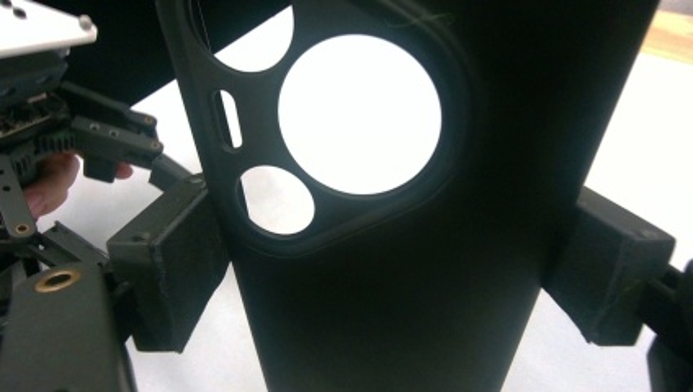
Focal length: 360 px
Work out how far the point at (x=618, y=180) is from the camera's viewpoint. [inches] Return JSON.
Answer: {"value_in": 9.2}
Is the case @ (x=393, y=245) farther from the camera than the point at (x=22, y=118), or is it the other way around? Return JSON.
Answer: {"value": "point at (x=22, y=118)"}
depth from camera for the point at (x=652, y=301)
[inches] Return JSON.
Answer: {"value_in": 2.7}
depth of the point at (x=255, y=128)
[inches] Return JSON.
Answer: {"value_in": 2.9}
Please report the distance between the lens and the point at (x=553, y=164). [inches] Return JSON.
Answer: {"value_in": 2.7}
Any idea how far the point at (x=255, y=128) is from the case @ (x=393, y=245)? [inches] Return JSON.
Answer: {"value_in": 1.5}
